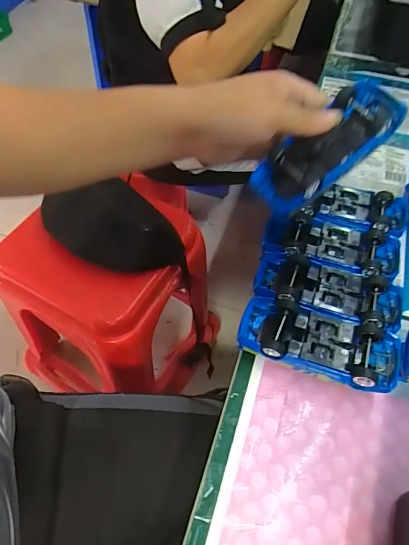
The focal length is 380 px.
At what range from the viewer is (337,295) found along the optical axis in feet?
1.19

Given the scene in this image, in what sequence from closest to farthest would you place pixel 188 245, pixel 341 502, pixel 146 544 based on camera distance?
pixel 341 502, pixel 146 544, pixel 188 245

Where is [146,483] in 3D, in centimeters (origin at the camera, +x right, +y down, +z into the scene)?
(-6.6, 24.1, 42.6)

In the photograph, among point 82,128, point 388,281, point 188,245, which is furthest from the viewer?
point 188,245

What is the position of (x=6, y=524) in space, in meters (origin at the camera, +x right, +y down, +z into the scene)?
(-0.172, 0.220, 0.319)

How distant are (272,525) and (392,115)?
33.8 centimetres

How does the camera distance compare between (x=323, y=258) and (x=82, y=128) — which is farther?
(x=323, y=258)

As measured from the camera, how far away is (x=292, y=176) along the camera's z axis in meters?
0.34

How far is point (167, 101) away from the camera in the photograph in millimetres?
314

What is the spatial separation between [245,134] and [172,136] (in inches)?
2.42

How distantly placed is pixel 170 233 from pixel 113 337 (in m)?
0.19

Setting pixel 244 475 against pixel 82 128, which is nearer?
pixel 244 475

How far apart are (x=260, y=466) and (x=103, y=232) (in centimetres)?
43.3

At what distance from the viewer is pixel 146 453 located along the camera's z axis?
433 millimetres

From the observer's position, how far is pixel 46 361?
0.90 metres

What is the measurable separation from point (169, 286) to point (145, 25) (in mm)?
400

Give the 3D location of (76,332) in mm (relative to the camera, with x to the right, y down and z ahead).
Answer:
(-210, 99, 620)

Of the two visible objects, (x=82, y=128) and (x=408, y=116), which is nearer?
(x=82, y=128)

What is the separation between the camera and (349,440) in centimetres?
32.0

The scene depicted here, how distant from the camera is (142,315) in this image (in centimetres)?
63.3

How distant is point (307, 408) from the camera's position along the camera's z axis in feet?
1.09

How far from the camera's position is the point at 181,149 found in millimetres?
340

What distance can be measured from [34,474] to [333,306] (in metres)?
0.35
